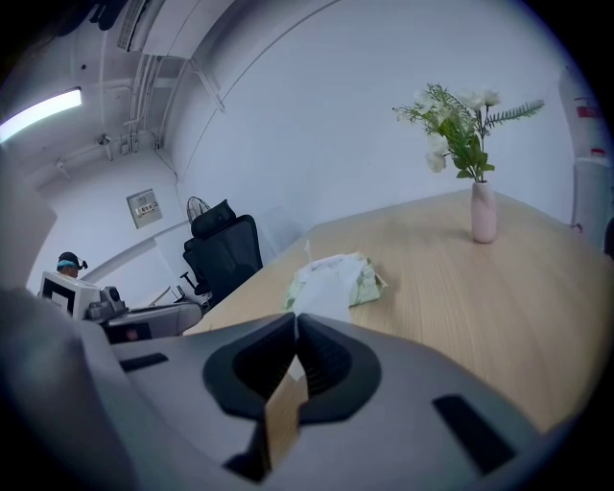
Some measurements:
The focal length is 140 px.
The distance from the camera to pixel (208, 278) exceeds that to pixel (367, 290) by 66.8 cm.
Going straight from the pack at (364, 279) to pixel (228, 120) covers 154.9 cm.
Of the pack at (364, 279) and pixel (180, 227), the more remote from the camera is pixel (180, 227).
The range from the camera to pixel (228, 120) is 95.5 cm.
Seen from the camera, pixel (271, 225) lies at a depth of 125.0 cm.
